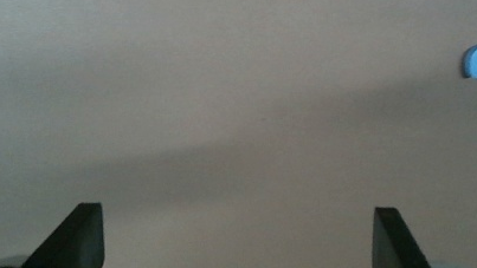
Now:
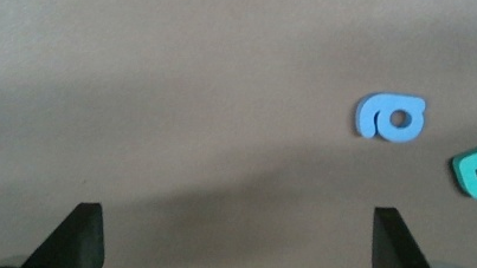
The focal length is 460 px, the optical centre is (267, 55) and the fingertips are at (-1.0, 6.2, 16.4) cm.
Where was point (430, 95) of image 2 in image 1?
out of view
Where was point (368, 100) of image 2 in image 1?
[476, 51]
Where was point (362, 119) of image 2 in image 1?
[472, 65]
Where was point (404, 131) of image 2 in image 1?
out of view
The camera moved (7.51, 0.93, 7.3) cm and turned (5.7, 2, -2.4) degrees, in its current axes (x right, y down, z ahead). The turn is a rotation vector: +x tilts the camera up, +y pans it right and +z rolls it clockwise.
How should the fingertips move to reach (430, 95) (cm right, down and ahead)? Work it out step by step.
In image 1: out of view, so can't triangulate
Depth ≈ 23.8 cm
Right of the camera = (x - centre x) · depth / focal length = (430 - 267) · 23.8 / 460 = 8.4 cm
Down from the camera = (y - centre y) · depth / focal length = (95 - 55) · 23.8 / 460 = 2.1 cm
Offset = (right, down, depth) - fingertips = (8.4, 2.1, 23.8) - (-1.0, 6.2, 16.4) = (9.4, -4.1, 7.4) cm
Would closing now pinch that exact spot? no
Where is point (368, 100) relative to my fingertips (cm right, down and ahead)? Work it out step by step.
In image 1: (476, 51)
Lens distortion: small
With the camera's turn undone = (476, 51) rotated by (-5.7, -2, 2.4) degrees = (457, 105)
Shift in x = 457 - 368 = 89 px
Pixels from centre = 457 - 267 = 190 px
Depth = (focal length · move right - pixels from centre · move ahead) / shift = (460 · 7.51 - 190 · 7.3) / 89 = (3454.6 - 1387) / 89 = 2067.6 / 89 = 23.2 cm
Right of the camera = (x - centre x) · depth / focal length = (368 - 267) · 23.2 / 460 = 5.1 cm
Down from the camera = (y - centre y) · depth / focal length = (100 - 55) · 23.2 / 460 = 2.3 cm
Offset = (right, down, depth) - fingertips = (5.1, 2.3, 23.2) - (-1.0, 6.2, 16.4) = (6.1, -3.9, 6.8) cm
Would closing now pinch that exact spot? no
